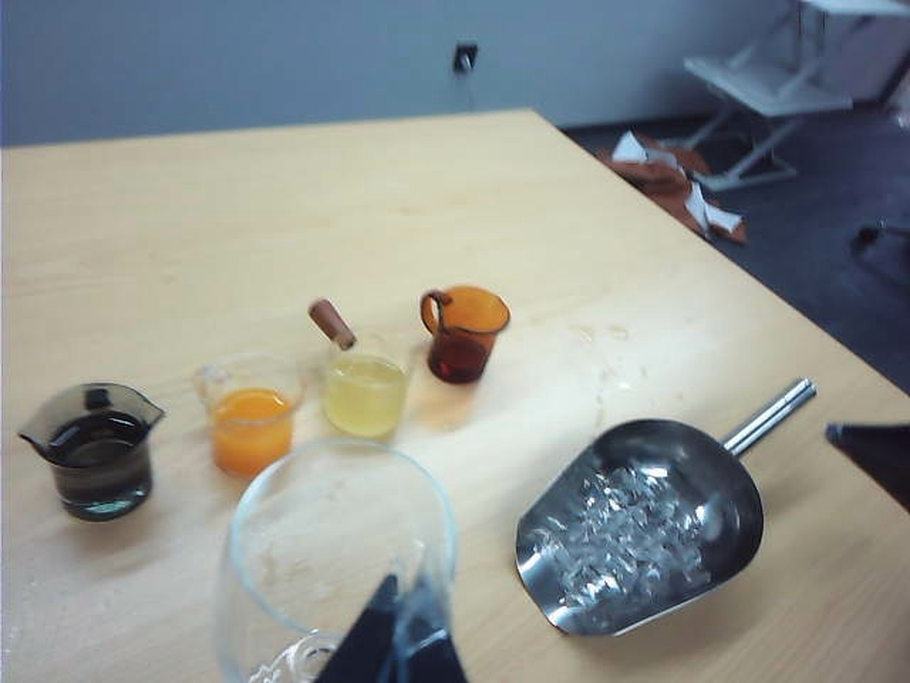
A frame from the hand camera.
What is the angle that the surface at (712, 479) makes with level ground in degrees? Around 58°
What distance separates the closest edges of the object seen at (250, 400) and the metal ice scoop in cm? Around 15.8cm
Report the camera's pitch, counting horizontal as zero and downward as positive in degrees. Around 41°
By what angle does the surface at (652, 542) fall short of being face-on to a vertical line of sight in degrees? Around 11°
